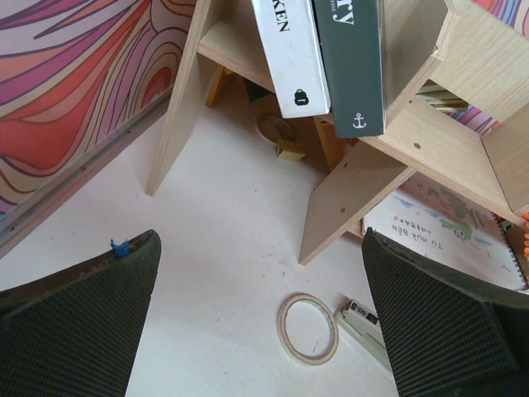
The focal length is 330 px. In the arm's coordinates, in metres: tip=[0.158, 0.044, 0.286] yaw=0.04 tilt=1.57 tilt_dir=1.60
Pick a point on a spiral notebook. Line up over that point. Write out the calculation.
Spiral notebook: at (423, 215)
Going straight down, the gripper lands at: (155, 365)
Error right in the picture ~ 0.324 m
Error up in the picture ~ 0.201 m
Picture right, in the arm's axes = (cos(yaw), sin(yaw)) = (cos(0.04), sin(0.04)) = (0.999, 0.040)
Picture up, in the arm's axes = (-sin(yaw), cos(yaw)) = (-0.040, 0.999)
Move = error right * picture right + error up * picture up = 0.324 * (0.999, 0.040) + 0.201 * (-0.040, 0.999) = (0.316, 0.214) m
Target = tip + move = (0.158, 0.044) + (0.316, 0.214) = (0.474, 0.258) m
Length of the move = sqrt(0.316**2 + 0.214**2) = 0.382 m
Already lined up (within 0.02 m)? 0.382 >= 0.02, so no
